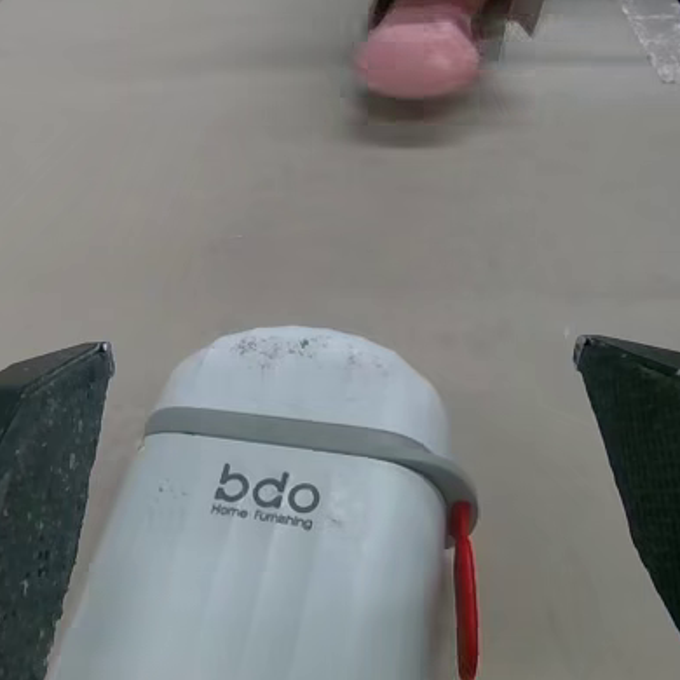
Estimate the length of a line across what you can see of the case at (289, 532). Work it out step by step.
Physical span ≈ 7.0 cm
Opposite edges: (105, 532), (471, 532)
Span in the image = 471 - 105 = 366 px
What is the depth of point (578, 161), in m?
0.256
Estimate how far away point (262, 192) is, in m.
0.254
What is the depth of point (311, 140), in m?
0.277
